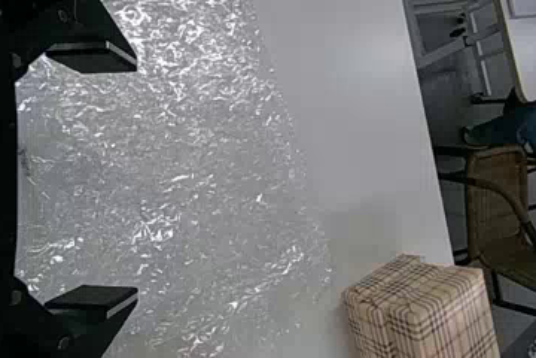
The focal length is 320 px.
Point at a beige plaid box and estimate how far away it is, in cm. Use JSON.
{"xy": [417, 305], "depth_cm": 26.5}
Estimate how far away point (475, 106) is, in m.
1.916
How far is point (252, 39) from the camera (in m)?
0.265
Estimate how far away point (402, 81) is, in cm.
39.9
